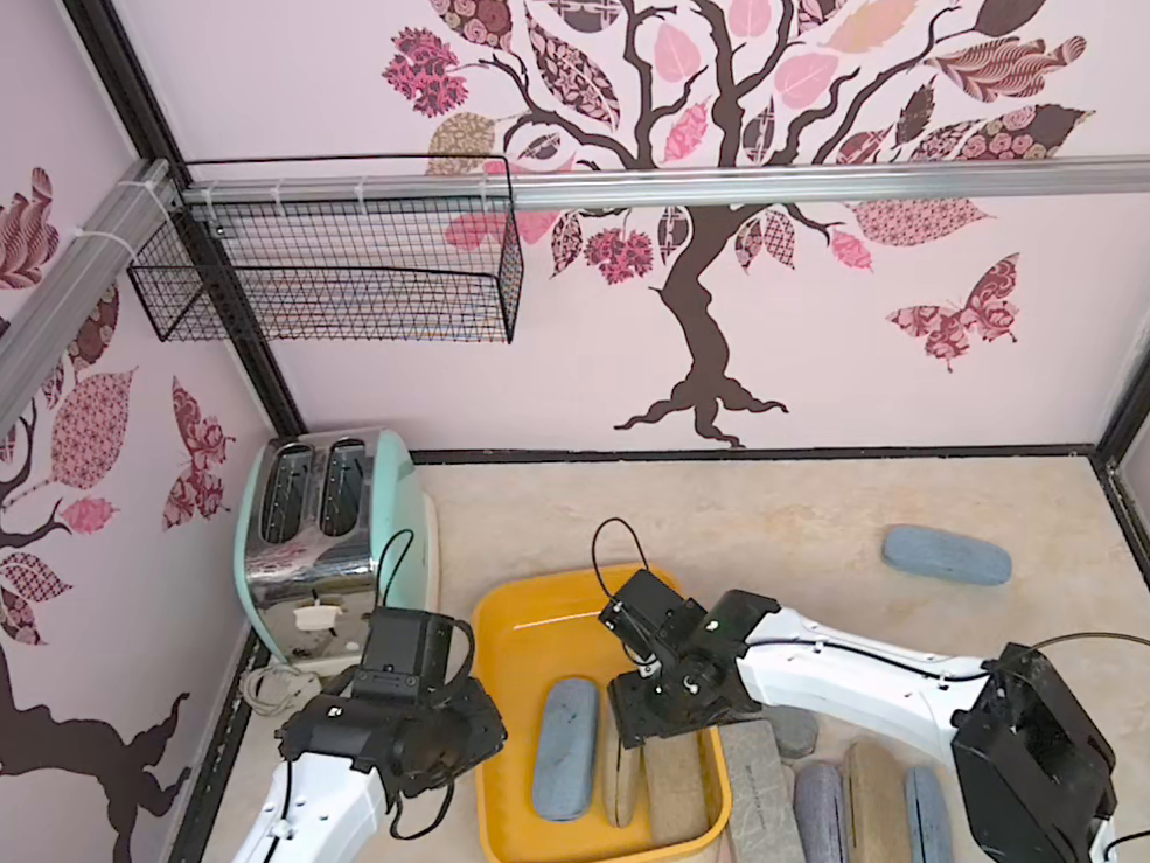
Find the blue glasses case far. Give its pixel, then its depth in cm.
(906, 545), 109.6 cm
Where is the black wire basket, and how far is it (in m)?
(229, 263), 1.017 m
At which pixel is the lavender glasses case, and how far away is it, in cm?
(823, 825), 83.3 cm
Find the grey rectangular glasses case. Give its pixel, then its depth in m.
(766, 820), 0.831 m
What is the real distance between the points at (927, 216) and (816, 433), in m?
0.350
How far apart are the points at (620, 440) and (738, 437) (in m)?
0.176
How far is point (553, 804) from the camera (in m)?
0.877
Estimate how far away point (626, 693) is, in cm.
80.6
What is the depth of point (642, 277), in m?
1.070
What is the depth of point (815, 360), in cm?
118.3
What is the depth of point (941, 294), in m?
1.096
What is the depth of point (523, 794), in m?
0.910
